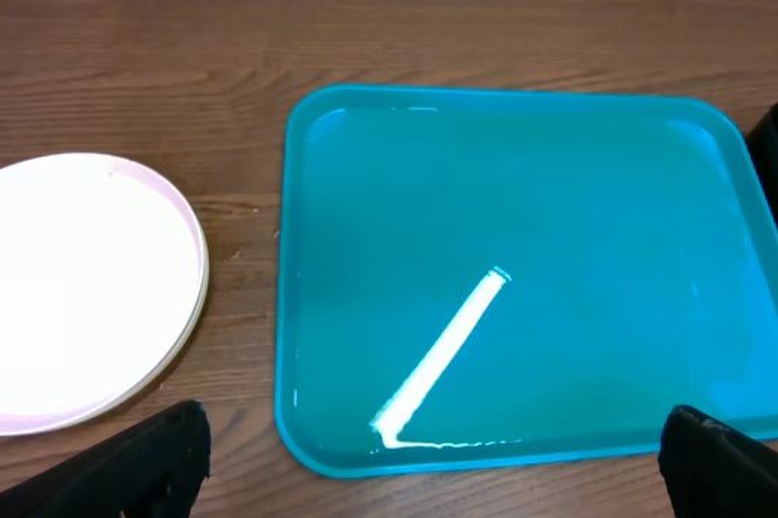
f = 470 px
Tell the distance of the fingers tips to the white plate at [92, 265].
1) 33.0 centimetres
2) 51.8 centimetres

1)

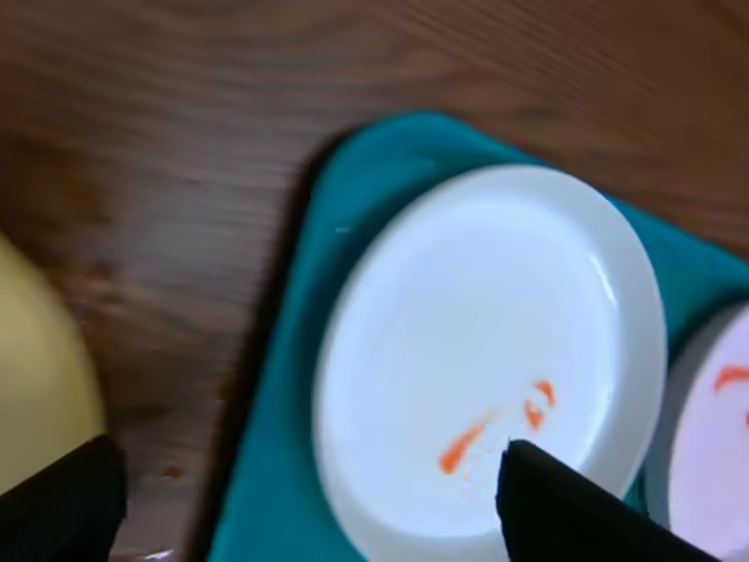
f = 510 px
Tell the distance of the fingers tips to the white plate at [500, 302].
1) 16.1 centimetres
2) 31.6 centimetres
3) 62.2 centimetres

1)

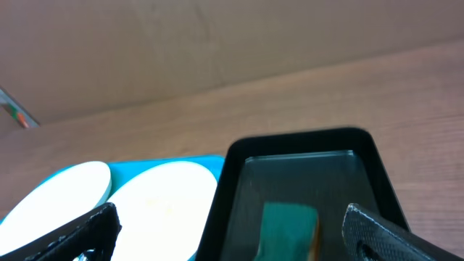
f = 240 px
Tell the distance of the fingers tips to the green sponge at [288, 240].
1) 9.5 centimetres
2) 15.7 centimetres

2)

